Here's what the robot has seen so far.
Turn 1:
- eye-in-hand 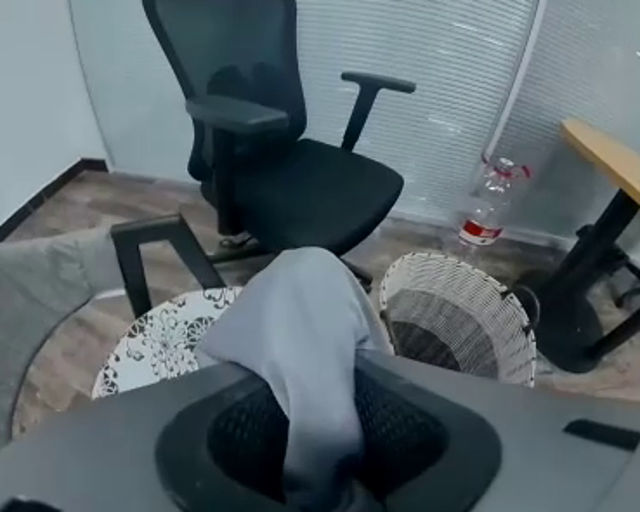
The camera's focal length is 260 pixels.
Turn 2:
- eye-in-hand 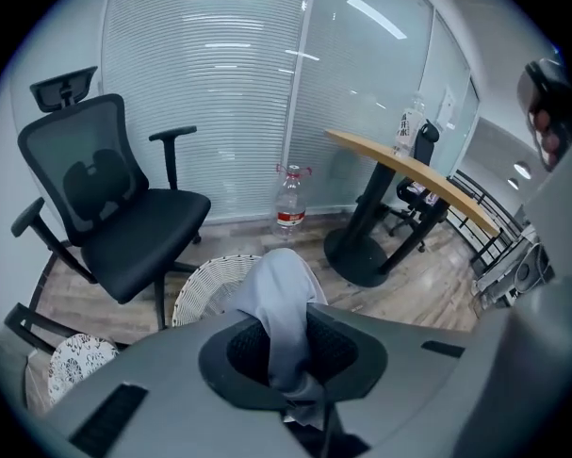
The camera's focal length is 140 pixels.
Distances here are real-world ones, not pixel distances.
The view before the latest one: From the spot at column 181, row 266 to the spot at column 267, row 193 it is 61.8 centimeters.
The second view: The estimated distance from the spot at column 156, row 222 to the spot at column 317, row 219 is 118.4 centimeters.
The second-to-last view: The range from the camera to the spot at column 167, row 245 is 110.8 centimeters.
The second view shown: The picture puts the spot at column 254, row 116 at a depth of 68.9 centimeters.
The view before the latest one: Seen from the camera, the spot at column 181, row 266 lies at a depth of 104.6 centimeters.
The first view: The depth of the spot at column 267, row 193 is 68.2 centimeters.
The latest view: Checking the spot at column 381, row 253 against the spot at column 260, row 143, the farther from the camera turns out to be the spot at column 381, row 253.
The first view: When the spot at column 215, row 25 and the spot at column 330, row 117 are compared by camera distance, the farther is the spot at column 330, row 117.
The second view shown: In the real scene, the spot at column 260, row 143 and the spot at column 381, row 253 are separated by 126.2 centimeters, point to point.
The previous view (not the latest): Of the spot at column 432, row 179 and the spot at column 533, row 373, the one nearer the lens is the spot at column 533, row 373.
